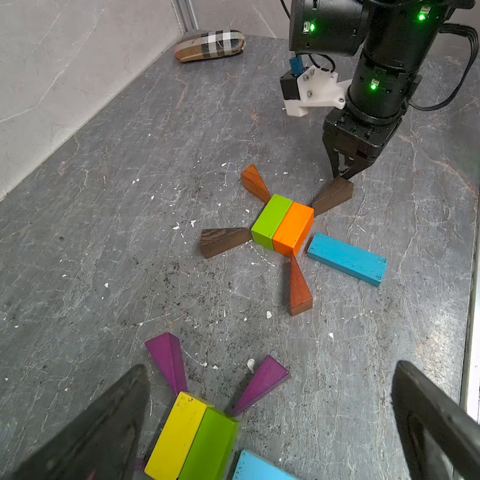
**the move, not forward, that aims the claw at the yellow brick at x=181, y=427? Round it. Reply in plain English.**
The move is 3 inches left and 6 inches down.

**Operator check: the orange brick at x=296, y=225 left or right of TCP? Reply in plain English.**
I'd say right.

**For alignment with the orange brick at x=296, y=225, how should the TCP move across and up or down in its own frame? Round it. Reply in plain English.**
The in-plane displacement from the gripper axis to the orange brick at x=296, y=225 amounts to 1 inch right and 2 inches down.

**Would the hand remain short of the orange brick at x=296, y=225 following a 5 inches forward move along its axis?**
yes

